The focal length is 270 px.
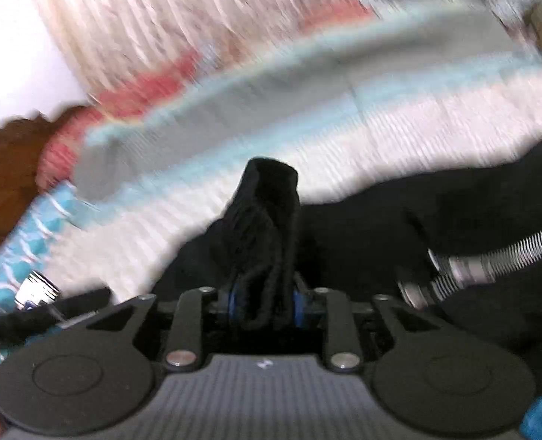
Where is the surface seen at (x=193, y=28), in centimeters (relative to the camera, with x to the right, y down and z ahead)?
(-37.8, -94.7, 109.6)

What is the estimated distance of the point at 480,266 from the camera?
0.143 metres

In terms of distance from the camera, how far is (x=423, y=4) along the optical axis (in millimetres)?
447

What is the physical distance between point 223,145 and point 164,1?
110.1 cm

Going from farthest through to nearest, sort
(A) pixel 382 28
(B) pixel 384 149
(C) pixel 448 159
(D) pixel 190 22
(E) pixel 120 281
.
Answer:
(D) pixel 190 22 → (A) pixel 382 28 → (E) pixel 120 281 → (B) pixel 384 149 → (C) pixel 448 159

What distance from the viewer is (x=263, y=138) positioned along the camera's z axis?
19.39 inches

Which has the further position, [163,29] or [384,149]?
[163,29]

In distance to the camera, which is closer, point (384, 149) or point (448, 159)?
point (448, 159)

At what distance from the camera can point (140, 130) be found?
77.3 cm

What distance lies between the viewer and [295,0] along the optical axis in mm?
1000

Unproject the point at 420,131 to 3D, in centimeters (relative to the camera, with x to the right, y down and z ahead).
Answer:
(17.0, -9.9, 27.1)

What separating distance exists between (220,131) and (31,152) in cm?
95.5

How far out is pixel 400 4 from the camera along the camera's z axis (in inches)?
19.66

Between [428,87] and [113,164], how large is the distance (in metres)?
0.862

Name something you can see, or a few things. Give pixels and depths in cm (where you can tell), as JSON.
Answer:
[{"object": "black cloth", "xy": [436, 216]}, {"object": "pants", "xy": [269, 216]}, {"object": "metal coil spring", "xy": [492, 256], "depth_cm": 14.1}]

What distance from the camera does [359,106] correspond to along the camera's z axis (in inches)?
15.60

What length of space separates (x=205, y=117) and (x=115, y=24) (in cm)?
110.5

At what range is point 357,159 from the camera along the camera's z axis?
0.981 ft
